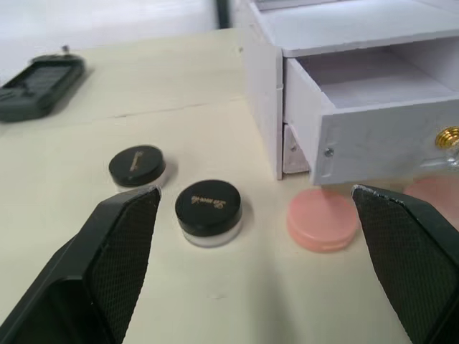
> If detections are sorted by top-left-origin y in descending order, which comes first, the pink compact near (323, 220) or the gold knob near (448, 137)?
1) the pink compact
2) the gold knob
1
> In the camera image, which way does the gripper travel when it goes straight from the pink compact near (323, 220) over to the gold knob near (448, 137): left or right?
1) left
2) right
2
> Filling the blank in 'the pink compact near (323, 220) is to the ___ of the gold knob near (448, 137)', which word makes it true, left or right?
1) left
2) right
1
